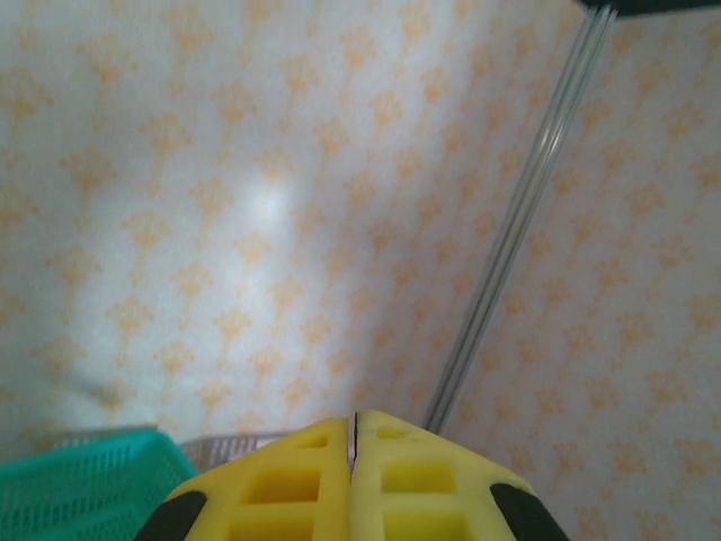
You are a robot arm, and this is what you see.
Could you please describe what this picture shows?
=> A yellow gripper points toward a wall with patterned wallpaper and a long pale strip running up it, with plastic baskets at the lower left.
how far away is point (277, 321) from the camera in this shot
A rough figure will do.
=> Approx. 0.71 m.
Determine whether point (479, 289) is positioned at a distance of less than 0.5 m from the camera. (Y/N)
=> N.
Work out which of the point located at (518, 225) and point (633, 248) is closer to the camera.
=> Point (633, 248).
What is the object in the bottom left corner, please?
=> A green plastic basket
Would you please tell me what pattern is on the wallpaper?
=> Repeated orange flower-like motifs
